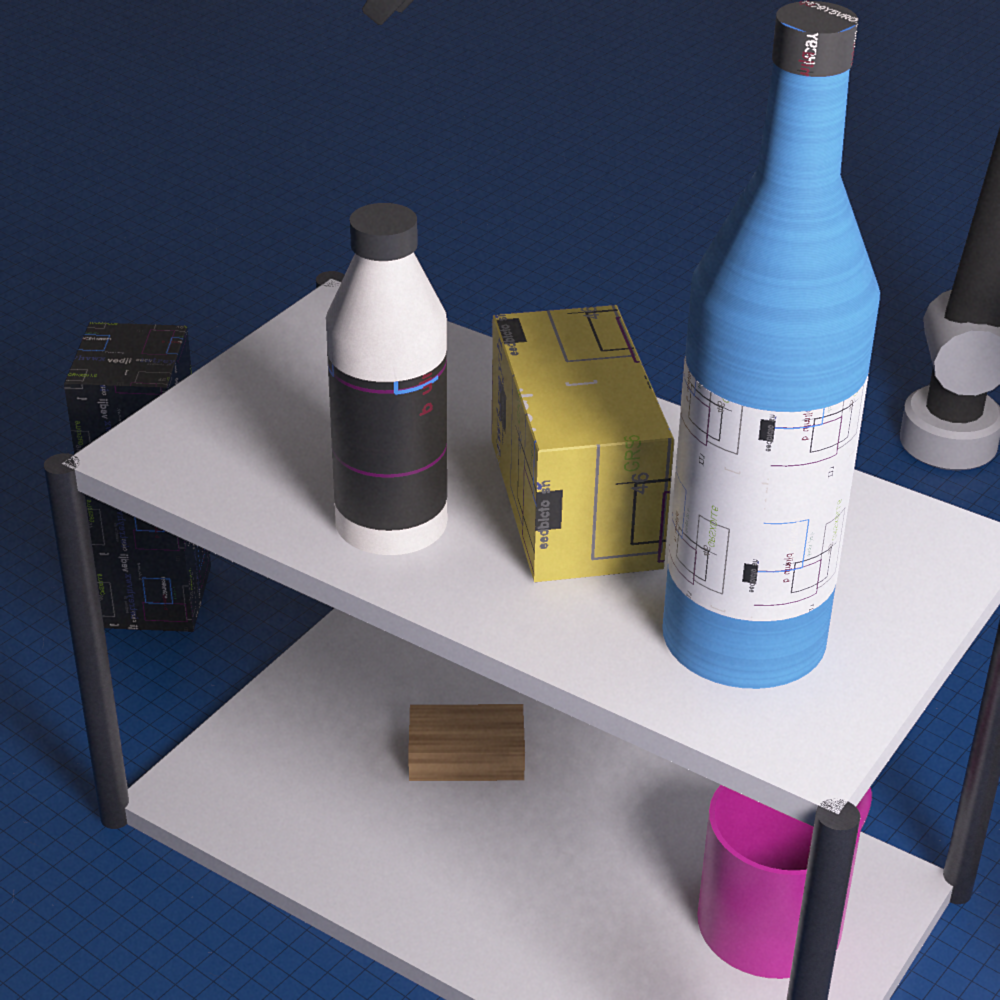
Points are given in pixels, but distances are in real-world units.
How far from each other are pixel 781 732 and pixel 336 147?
1.142m

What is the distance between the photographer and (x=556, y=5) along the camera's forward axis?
2.139 metres

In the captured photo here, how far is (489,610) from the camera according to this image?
0.904 metres

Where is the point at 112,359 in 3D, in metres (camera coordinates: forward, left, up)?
(1.189, 0.239, 0.087)

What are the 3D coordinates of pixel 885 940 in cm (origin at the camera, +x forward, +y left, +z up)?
(106.5, -21.3, -24.4)

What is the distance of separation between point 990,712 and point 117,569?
1.855ft

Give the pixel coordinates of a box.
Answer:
(580,443)

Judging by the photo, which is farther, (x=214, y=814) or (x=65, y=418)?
(x=65, y=418)

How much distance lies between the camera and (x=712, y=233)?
5.673ft

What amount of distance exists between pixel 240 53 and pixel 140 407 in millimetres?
946

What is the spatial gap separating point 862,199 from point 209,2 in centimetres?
79.3

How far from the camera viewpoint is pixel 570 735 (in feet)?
3.910

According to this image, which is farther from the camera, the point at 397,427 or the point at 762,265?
the point at 397,427

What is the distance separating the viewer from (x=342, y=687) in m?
1.224

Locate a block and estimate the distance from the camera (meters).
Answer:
[466, 742], 1.152 meters

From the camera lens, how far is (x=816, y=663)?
34.38 inches

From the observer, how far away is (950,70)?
6.610 feet

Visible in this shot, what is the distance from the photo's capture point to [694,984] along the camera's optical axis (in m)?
1.039

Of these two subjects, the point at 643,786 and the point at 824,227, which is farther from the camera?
the point at 643,786
